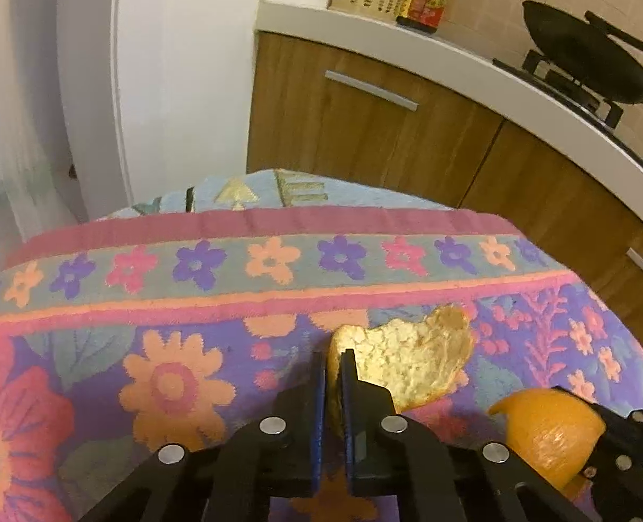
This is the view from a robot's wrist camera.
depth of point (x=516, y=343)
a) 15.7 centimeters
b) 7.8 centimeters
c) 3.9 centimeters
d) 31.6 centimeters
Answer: a
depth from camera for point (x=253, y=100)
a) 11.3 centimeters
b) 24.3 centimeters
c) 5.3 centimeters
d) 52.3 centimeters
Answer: d
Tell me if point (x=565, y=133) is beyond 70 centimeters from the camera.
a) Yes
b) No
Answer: b
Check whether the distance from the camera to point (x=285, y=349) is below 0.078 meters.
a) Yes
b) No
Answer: b
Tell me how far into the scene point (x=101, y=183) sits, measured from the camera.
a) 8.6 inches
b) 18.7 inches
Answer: b
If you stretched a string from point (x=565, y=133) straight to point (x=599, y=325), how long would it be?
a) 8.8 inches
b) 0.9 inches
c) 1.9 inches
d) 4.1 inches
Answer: a
